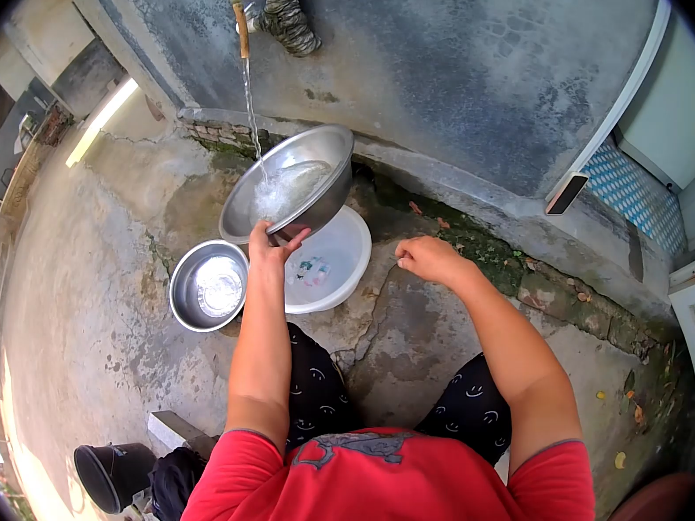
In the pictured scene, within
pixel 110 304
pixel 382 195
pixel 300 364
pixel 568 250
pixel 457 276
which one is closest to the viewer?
pixel 457 276

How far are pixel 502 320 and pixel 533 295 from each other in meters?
0.616

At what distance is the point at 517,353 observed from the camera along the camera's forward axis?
0.284 metres

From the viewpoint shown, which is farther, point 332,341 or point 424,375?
point 332,341

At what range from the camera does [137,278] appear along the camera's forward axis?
3.574 ft

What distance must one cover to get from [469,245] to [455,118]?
43.2 cm

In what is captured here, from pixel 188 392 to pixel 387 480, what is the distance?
98.0 centimetres

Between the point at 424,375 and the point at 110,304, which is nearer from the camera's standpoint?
the point at 424,375

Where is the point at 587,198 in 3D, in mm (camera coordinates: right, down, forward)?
(799, -207, 622)

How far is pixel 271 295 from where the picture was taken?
40.5 cm

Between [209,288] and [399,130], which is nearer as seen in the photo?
[399,130]

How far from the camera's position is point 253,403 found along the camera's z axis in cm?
31.6

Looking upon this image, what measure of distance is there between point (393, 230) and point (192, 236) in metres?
0.895

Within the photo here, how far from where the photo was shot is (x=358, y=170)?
1010mm

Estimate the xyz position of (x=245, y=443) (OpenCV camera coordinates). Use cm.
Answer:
(-11.2, 20.2, 23.5)

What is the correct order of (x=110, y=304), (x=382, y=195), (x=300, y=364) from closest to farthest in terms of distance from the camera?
1. (x=300, y=364)
2. (x=382, y=195)
3. (x=110, y=304)

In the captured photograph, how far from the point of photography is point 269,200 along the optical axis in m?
0.721

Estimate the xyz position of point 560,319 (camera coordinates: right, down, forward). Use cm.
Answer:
(73.8, 20.2, 71.0)

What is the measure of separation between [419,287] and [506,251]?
34.0 cm

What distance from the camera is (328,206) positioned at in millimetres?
555

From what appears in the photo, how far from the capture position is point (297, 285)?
0.979m

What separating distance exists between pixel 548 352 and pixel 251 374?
40.0 centimetres

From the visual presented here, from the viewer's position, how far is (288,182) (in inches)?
28.75
